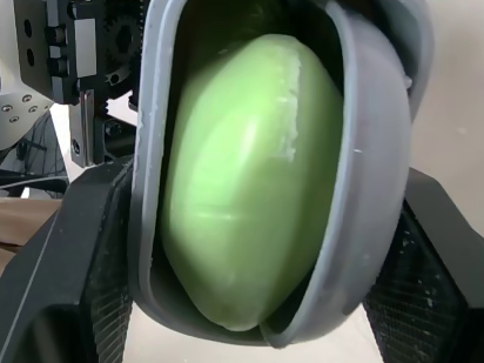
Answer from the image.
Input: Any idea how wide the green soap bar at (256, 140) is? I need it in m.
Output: 0.02 metres.
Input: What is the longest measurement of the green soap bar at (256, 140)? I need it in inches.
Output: 2 inches.
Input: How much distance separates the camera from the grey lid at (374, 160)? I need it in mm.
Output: 59 millimetres.
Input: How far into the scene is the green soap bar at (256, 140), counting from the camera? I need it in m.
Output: 0.06 metres.
